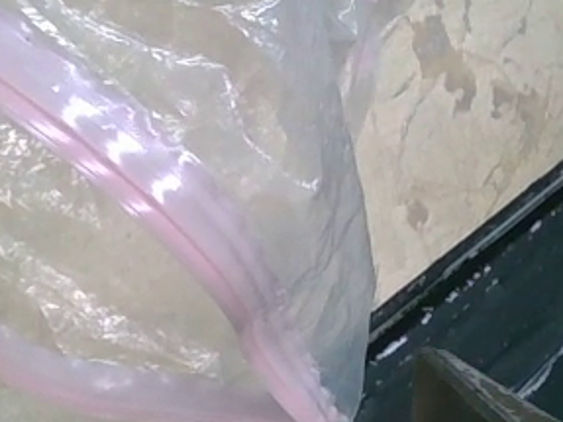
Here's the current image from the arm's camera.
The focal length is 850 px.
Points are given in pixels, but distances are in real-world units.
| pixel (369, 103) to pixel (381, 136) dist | 1.5 cm. |
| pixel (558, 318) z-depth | 42.7 cm. |
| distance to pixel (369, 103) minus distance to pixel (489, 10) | -5.4 cm. |
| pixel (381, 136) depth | 35.6 cm. |
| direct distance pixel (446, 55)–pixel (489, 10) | 4.0 cm. |
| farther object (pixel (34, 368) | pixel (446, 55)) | Pixel (446, 55). |
